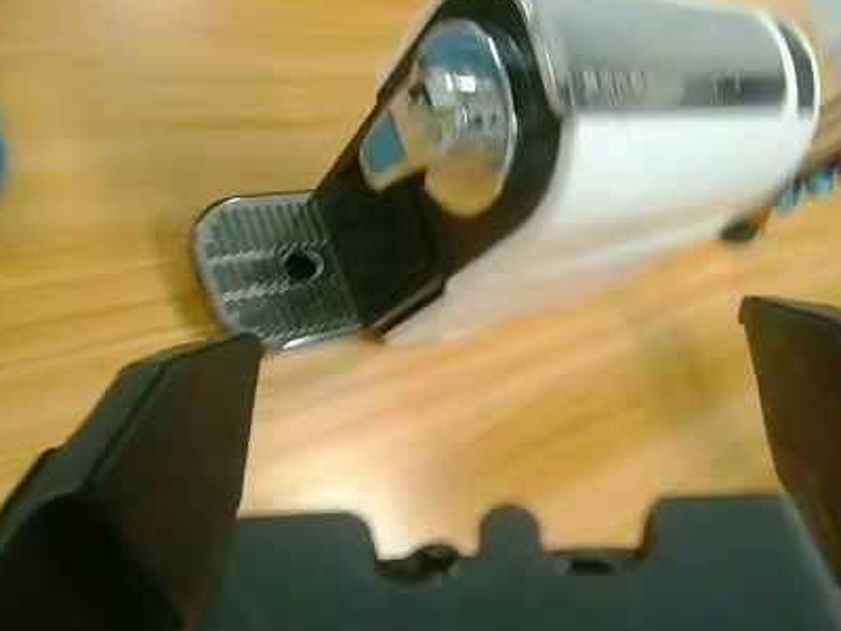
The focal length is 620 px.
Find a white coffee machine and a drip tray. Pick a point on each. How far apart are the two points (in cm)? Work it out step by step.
White coffee machine: pixel (570, 125), depth ≈ 20.8 cm
Drip tray: pixel (268, 266), depth ≈ 33.1 cm
Difference across the image ≈ 14.6 cm
Depth difference = 33.1 − 20.8 = 12.3 cm
Distance = √(difference across the image² + depth difference²) = √(14.6² + 12.3²) = 19.1 cm
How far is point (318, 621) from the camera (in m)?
0.05
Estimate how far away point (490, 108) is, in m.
0.22
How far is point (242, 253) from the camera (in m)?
0.33
